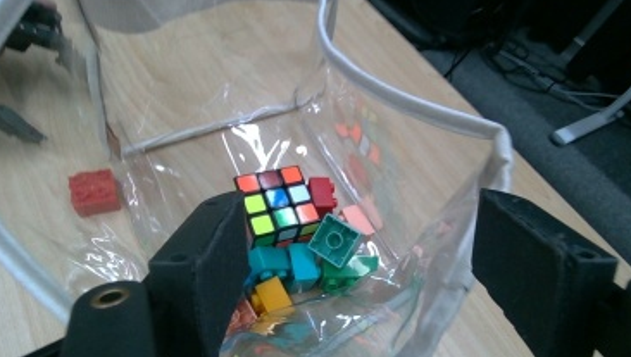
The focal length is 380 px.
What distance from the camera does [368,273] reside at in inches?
12.02

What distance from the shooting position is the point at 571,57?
1.816 meters

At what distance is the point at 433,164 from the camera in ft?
1.401

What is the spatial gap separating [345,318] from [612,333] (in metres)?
0.264

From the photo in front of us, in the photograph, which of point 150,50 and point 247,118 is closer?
point 247,118

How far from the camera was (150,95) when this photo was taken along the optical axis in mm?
404

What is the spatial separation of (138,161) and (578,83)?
2.093 metres

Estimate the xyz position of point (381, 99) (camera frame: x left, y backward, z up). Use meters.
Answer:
(-0.032, -0.179, 0.038)

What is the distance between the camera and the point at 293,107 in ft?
1.411

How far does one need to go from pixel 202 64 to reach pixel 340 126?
0.176m

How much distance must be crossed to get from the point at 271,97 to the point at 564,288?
0.400 meters

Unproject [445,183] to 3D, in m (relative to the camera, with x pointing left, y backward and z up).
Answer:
(-0.146, -0.415, -0.006)

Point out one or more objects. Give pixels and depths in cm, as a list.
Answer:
- cube (278, 206): 29.0 cm

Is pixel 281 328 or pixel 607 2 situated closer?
pixel 281 328

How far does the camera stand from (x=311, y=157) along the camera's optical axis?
39.7 cm

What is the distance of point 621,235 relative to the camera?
1298 millimetres

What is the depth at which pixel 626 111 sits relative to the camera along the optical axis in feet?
5.531
